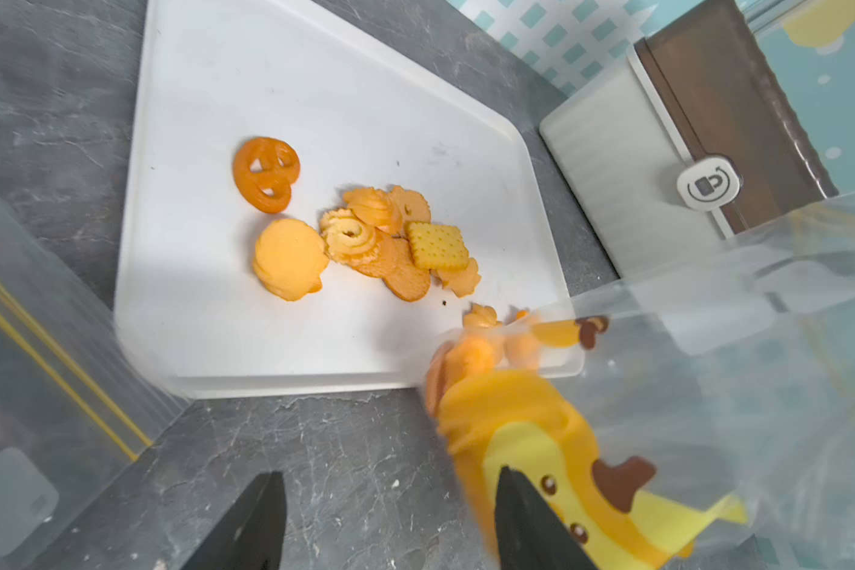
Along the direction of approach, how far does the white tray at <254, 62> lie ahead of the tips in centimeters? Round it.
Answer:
23 centimeters
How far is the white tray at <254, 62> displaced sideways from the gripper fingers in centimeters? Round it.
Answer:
left: 9 centimeters
